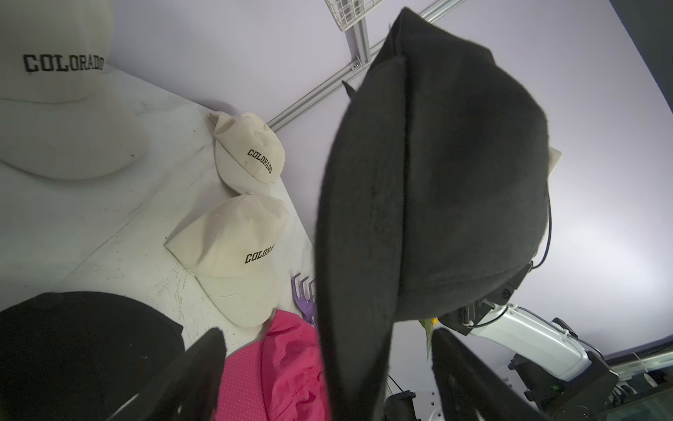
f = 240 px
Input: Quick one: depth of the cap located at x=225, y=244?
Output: 0.350 meters
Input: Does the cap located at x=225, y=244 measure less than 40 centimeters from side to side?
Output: Yes
